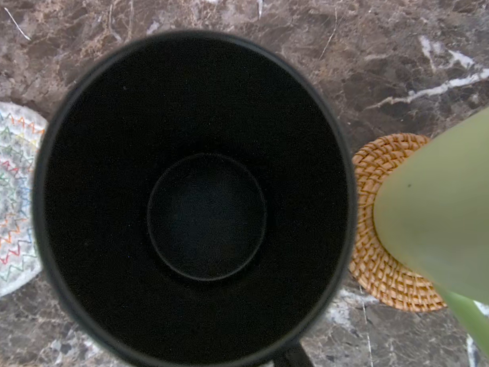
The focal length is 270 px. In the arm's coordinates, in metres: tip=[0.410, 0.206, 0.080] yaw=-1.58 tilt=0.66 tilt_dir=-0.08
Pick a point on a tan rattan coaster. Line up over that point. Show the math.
Tan rattan coaster: at (373, 183)
Where the gripper would land: (235, 342)
Gap right in the image ≈ 0.093 m
Gap up in the image ≈ 0.070 m
Image right, in the arm's axes = (cos(yaw), sin(yaw)) = (cos(-1.58), sin(-1.58)) = (-0.009, -1.000)
Image up, in the arm's axes = (-sin(yaw), cos(yaw)) = (1.000, -0.009)
Move = gap right × image right + gap up × image up = 0.093 × (-0.009, -1.000) + 0.070 × (1.000, -0.009) = (0.069, -0.094) m
New position = tip + move = (0.410, 0.206) + (0.069, -0.094) = (0.479, 0.112) m
Length of the move = √(0.069² + (-0.094)²) = 0.117 m
Lined up before the move (within 0.02 m)? 0.117 ≥ 0.02, so no
